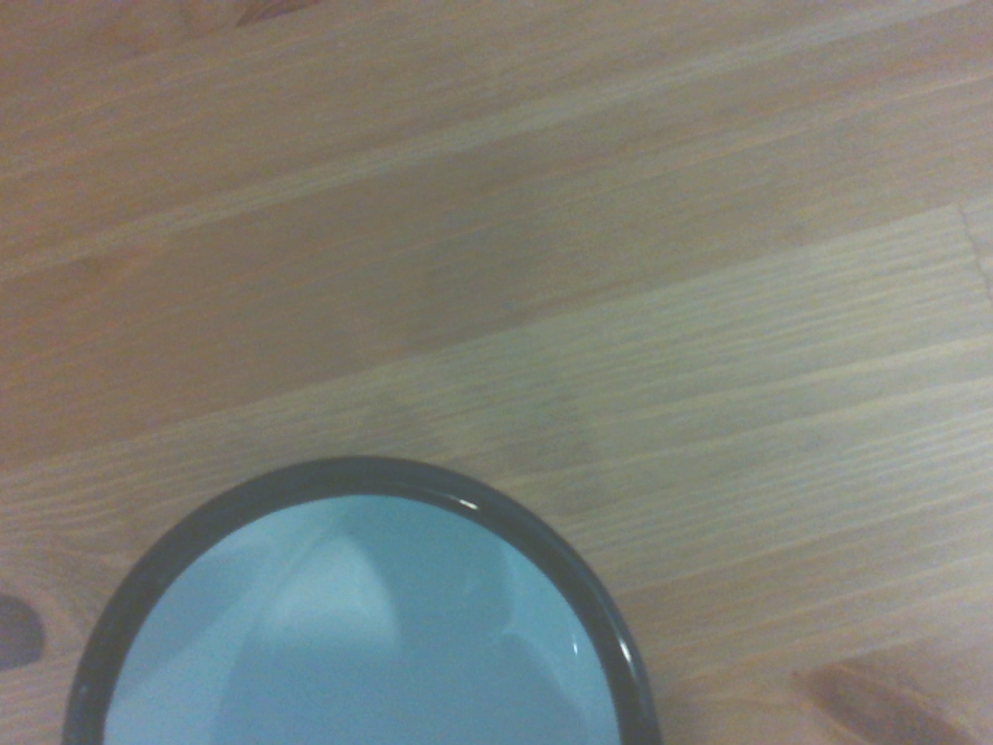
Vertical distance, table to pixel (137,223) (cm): 0
